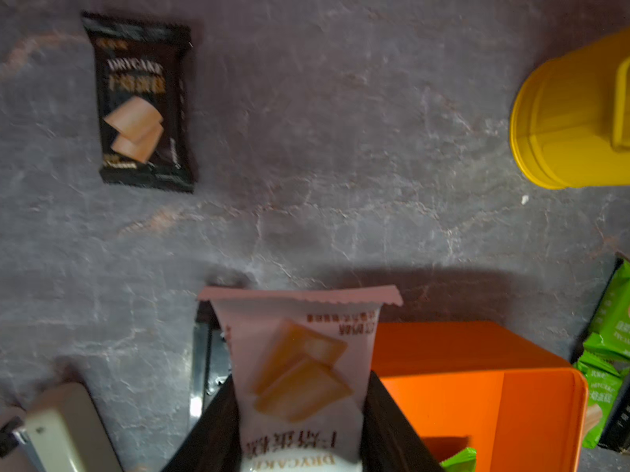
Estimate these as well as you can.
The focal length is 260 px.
the point at (1, 202) range from camera:
14.6 cm.
distance between the point at (463, 131) and the point at (366, 177):
8.2 cm.
the point at (432, 338) depth estimate:
19.2 cm.
lens-to-point at (354, 55) distance:
17.9 cm.
the point at (506, 113) depth from viewpoint:
20.9 cm.
